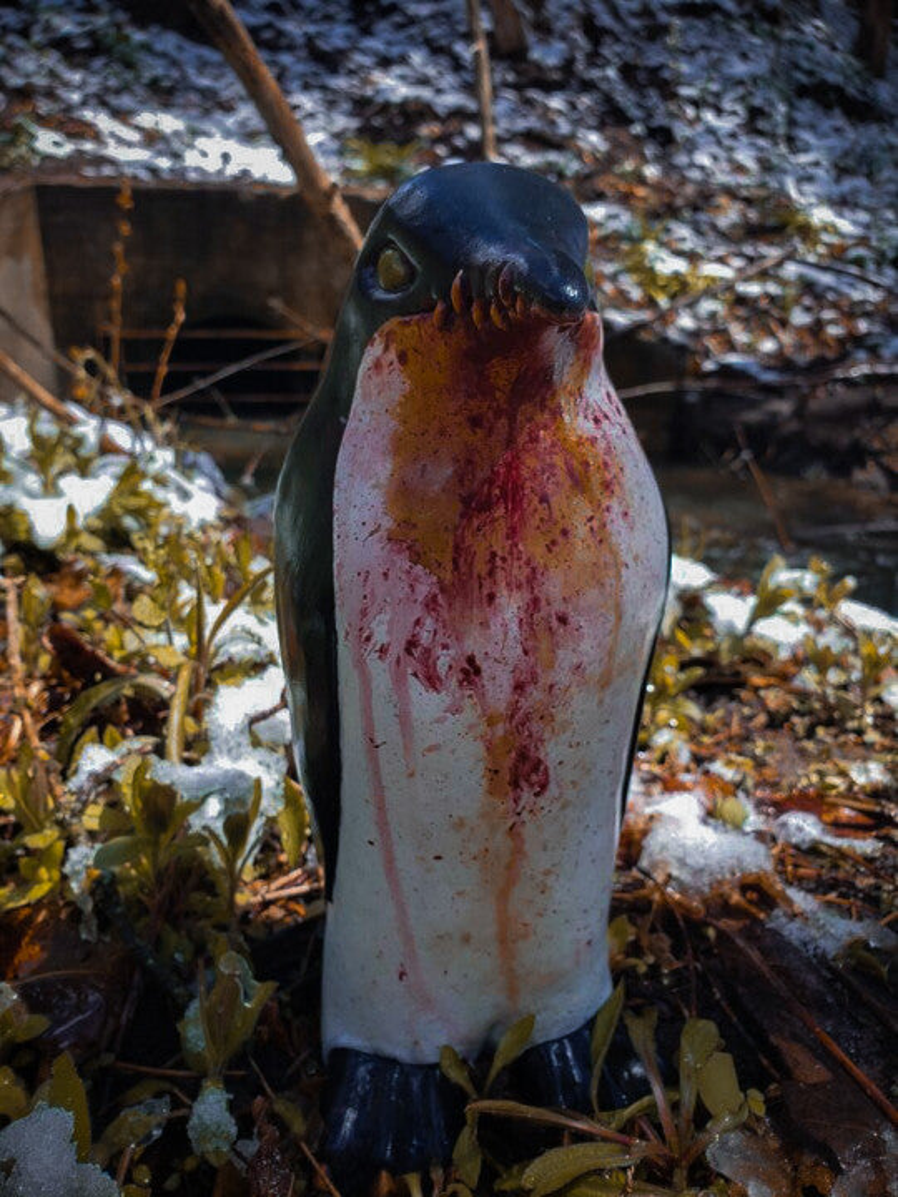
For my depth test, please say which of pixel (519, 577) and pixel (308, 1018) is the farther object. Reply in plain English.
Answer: Farther: pixel (308, 1018)
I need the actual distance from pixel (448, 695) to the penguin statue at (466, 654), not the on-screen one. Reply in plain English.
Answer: That's roughly 2.0 centimeters.
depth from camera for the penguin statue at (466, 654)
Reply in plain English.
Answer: 70.4 centimeters from the camera.
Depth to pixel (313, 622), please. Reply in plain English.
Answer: 72.7 centimeters or so.
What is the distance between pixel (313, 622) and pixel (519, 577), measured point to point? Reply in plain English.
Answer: That's roughly 9.9 centimeters.
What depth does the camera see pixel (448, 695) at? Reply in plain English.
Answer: The depth is 70.6 centimeters.
